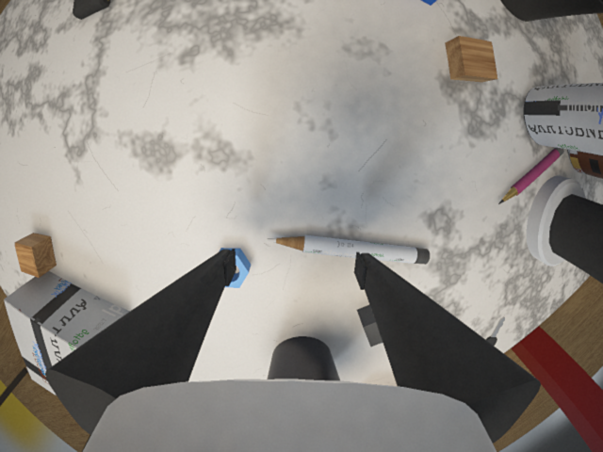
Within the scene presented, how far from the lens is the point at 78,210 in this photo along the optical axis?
18.3 centimetres

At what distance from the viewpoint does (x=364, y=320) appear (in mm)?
203

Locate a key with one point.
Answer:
(496, 332)

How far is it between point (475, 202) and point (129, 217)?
0.274 meters

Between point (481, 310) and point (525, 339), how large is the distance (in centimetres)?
129.3

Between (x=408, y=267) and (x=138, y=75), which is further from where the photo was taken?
(x=408, y=267)

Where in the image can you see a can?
(566, 116)

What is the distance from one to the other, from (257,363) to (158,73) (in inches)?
10.01

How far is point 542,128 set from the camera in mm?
152

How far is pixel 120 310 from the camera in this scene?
208 mm

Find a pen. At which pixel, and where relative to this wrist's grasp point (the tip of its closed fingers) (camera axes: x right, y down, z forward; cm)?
[533, 174], offset (20.4, -6.4, 2.4)

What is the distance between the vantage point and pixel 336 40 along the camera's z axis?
6.13 inches

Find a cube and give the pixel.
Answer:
[35, 254]

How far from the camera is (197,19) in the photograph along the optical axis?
0.478 ft

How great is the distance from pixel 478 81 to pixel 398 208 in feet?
0.396

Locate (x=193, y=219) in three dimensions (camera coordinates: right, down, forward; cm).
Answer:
(-7.8, -0.4, 19.0)

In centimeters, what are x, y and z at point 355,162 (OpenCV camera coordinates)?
(3.7, -4.3, 18.2)

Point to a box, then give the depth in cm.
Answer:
[55,321], 15.6 cm

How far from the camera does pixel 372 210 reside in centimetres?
19.3

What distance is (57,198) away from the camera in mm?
179

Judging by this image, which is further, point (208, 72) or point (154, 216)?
point (154, 216)

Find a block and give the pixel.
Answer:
[471, 59]
